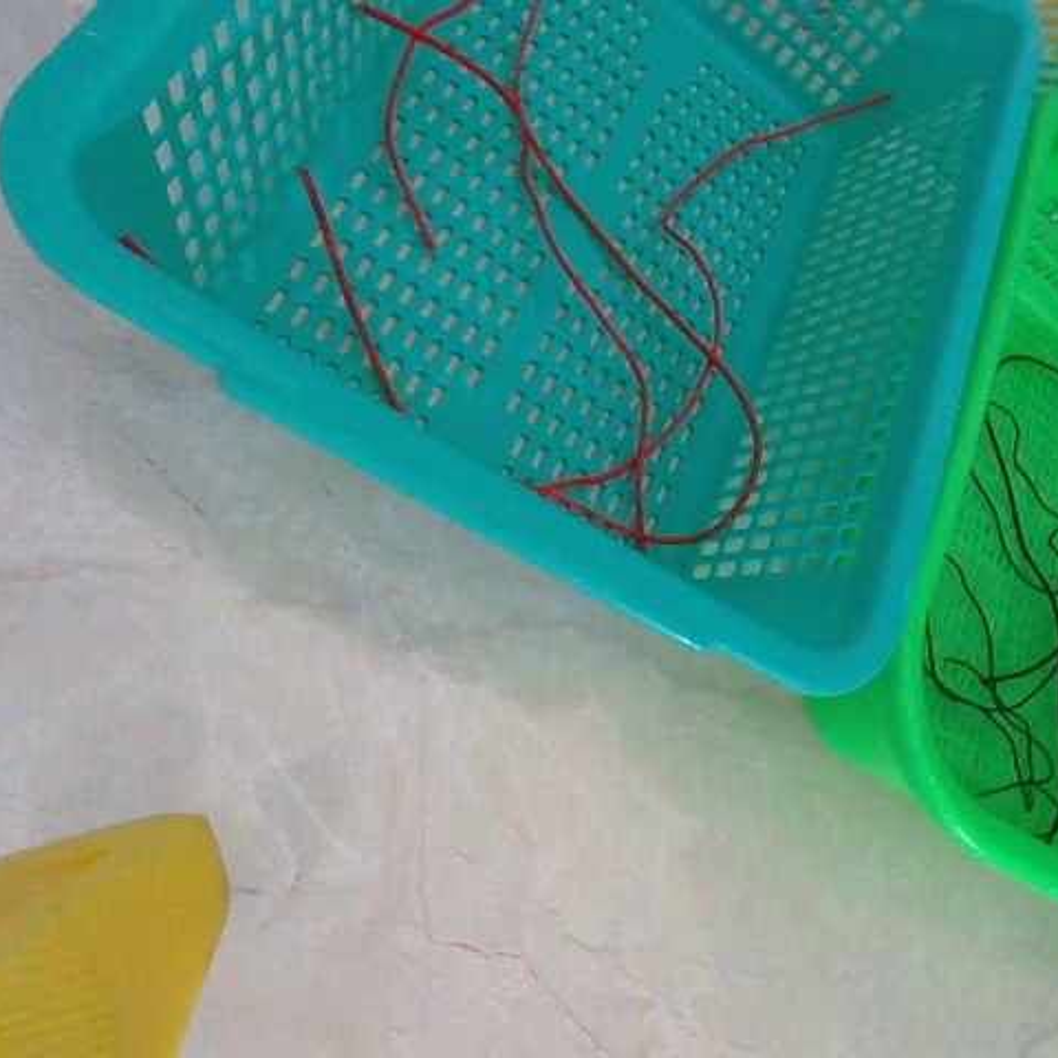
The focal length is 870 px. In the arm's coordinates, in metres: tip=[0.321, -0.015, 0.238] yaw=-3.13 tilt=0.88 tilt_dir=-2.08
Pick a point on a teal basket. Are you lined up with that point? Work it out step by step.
Teal basket: at (168, 122)
Spot straight below the gripper: (296, 807)
Error right in the image ≈ -0.062 m
Error up in the image ≈ 0.169 m
Image right, in the arm's axes = (cos(yaw), sin(yaw)) = (cos(-3.13), sin(-3.13)) = (-1.000, -0.012)
Image up, in the arm's axes = (-sin(yaw), cos(yaw)) = (0.012, -1.000)
Move = error right × image right + error up × image up = -0.062 × (-1.000, -0.012) + 0.169 × (0.012, -1.000) = (0.064, -0.168) m
New position = tip + move = (0.321, -0.015) + (0.064, -0.168) = (0.385, -0.183) m
Distance to move = √(0.064² + (-0.168)²) = 0.180 m
Lined up (within 0.02 m)? 0.180 ≥ 0.02, so no
